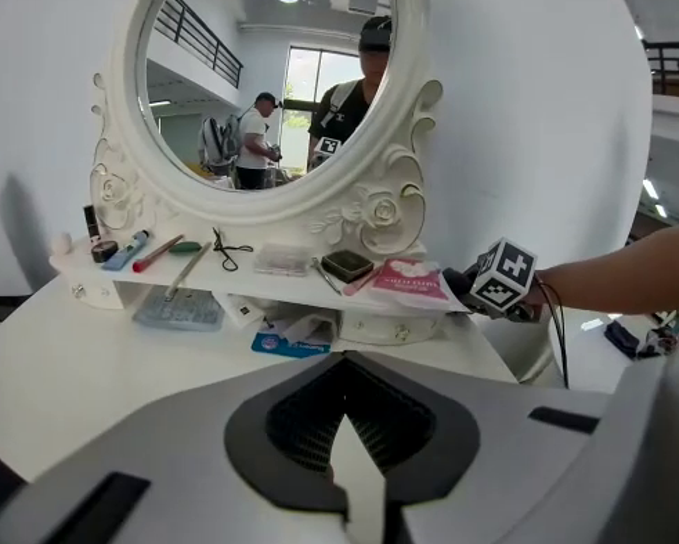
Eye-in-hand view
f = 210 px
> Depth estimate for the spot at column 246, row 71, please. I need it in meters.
about 2.974 m
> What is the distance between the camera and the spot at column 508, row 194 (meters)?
about 0.360 m
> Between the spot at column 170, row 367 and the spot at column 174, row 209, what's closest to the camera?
the spot at column 170, row 367
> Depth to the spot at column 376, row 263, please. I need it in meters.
about 0.362 m
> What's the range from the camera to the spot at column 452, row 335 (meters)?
about 0.368 m
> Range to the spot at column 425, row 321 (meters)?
about 0.318 m
